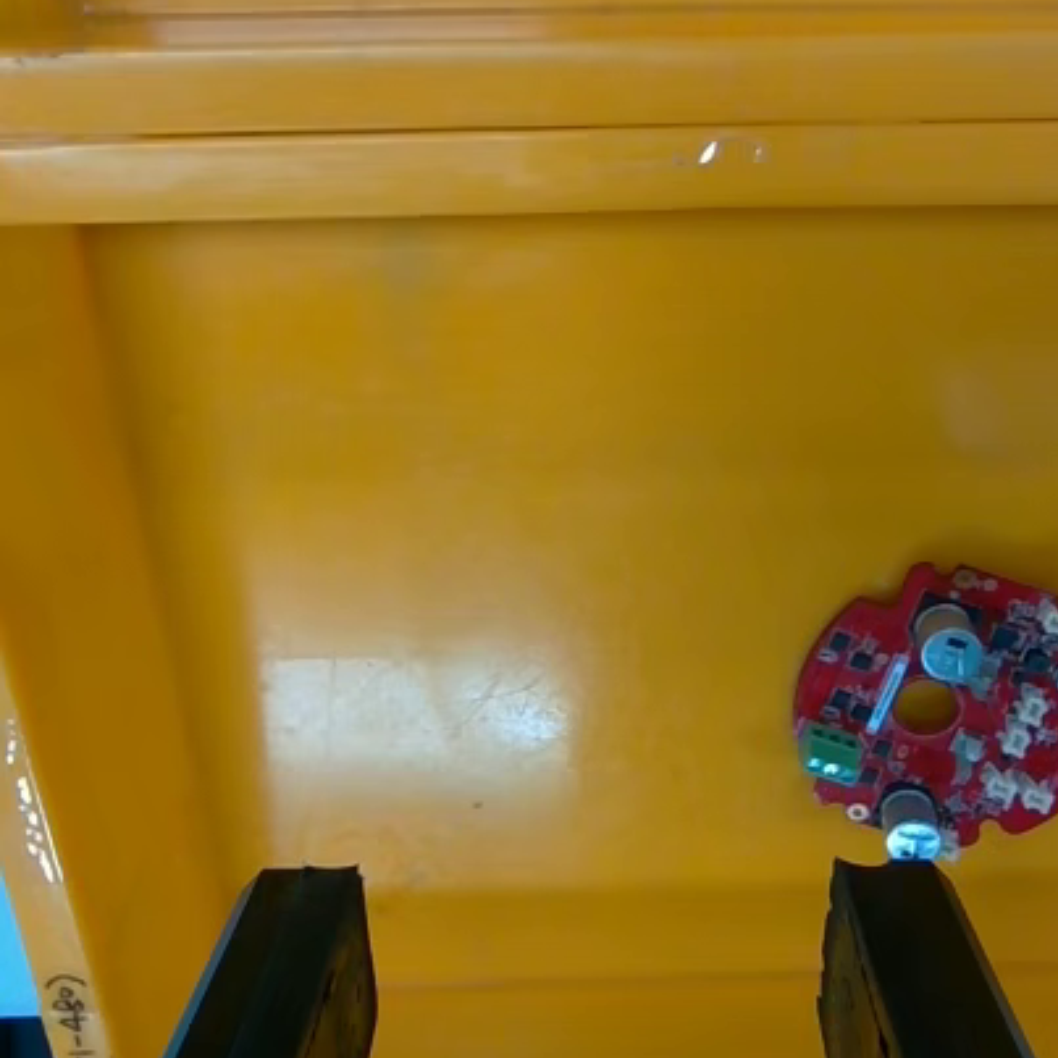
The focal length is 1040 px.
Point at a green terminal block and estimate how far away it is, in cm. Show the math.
Position in the image: (825, 754)
Edges: (800, 744), (860, 764)
Apparent size = √((860 − 800)² + (764 − 744)²) = 63 px
Actual size ≈ 1.8 cm
Depth = focal length × actual size ÷ apparent size = 1040 × 1.8 ÷ 63 = 29.7 cm
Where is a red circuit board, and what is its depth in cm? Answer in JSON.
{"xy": [1035, 725], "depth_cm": 29.2}
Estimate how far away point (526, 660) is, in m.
0.301
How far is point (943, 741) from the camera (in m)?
0.301
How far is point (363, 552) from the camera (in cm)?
28.7
